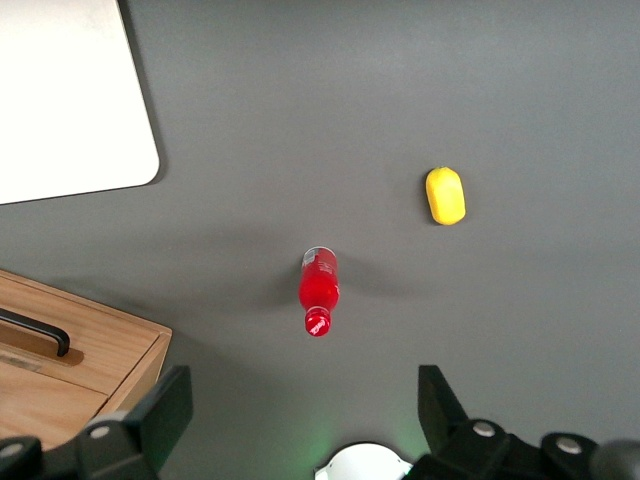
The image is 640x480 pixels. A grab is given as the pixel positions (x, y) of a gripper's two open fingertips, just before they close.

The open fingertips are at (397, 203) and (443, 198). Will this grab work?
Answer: No

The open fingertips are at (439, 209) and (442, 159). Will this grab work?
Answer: No

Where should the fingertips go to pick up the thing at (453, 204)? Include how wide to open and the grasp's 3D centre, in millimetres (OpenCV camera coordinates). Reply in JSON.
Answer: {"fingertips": [[416, 202], [467, 186]], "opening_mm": 75, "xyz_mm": [165, -65, 543]}

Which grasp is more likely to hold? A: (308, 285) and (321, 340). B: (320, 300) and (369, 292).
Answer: A

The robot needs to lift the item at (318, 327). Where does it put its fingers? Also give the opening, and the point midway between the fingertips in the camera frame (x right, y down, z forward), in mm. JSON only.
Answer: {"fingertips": [[296, 312], [339, 313]], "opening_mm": 49, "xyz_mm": [-8, 84, 443]}

